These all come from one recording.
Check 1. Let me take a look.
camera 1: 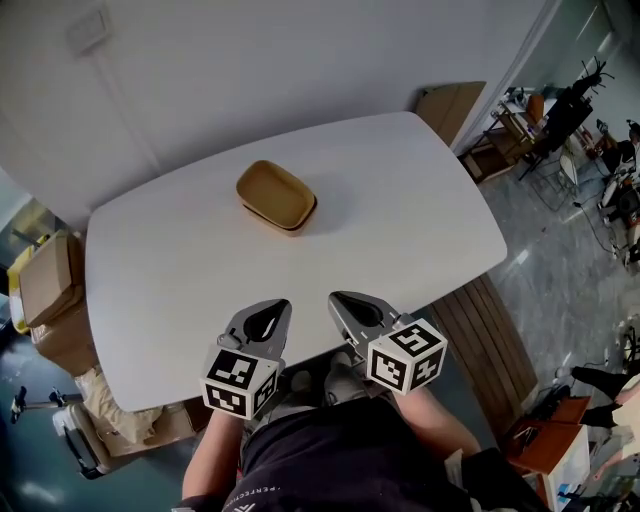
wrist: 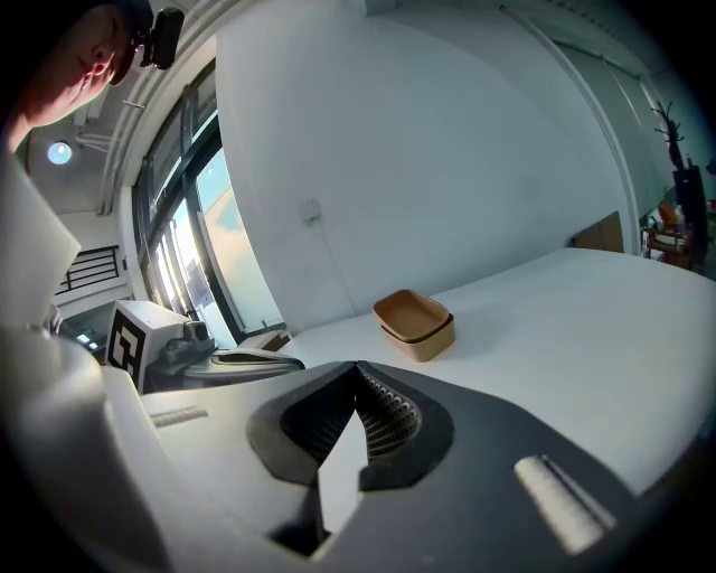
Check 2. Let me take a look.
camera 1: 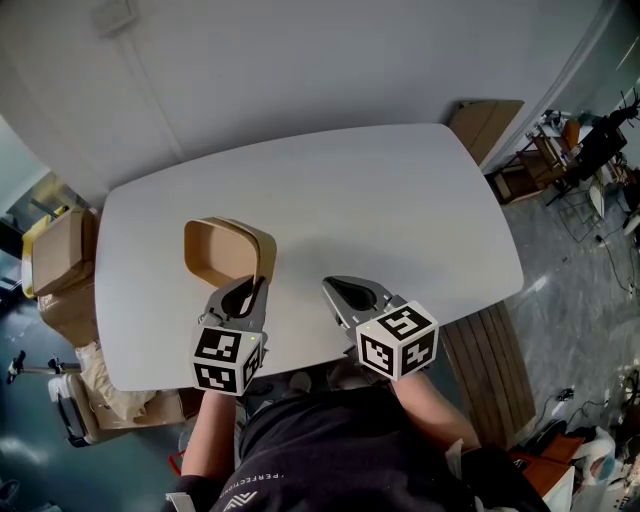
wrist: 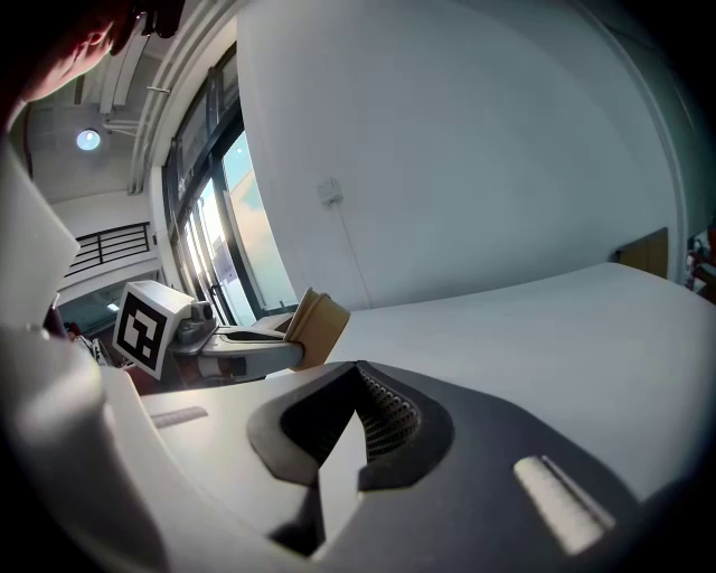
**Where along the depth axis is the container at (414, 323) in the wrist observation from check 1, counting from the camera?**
36.1 cm

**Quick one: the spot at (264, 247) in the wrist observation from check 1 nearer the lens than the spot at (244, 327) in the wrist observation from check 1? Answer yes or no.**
yes

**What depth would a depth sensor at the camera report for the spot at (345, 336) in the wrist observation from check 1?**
54.9 cm

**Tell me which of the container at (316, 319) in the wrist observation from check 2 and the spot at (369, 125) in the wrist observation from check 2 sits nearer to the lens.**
the container at (316, 319) in the wrist observation from check 2

